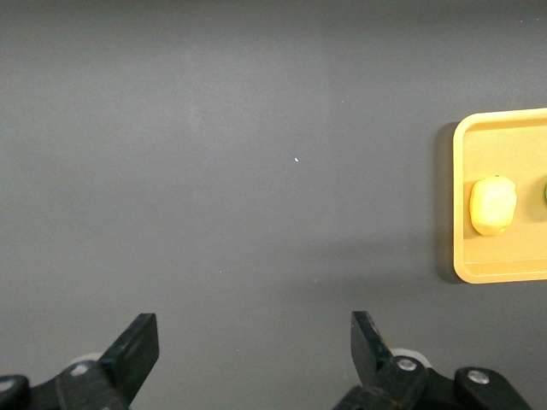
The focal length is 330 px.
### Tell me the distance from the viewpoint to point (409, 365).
10.4 centimetres

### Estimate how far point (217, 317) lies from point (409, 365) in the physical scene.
51.2 centimetres

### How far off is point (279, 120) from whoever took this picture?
52.6 centimetres

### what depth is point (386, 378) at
9.9 centimetres

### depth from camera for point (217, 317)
57.5 centimetres

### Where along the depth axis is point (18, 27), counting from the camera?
51.9 centimetres

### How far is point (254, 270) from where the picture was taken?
56.2 centimetres

